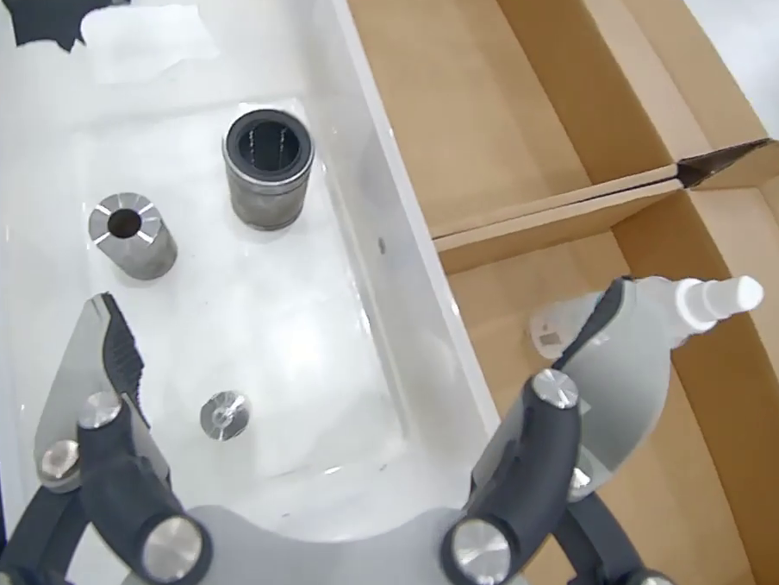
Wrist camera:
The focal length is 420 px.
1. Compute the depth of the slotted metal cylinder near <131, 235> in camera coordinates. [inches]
Around 9.4 inches.
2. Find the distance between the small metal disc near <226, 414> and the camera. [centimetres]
Looks like 20.5 centimetres.
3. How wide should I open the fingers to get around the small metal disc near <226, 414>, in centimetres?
Something like 2.5 centimetres.
